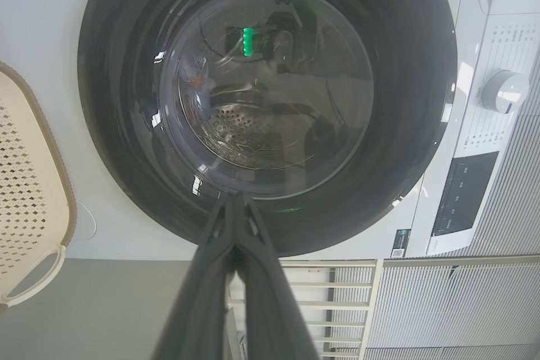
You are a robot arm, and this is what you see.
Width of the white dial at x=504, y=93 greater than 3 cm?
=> yep
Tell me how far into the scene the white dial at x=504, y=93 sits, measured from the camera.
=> 33.4 cm from the camera.
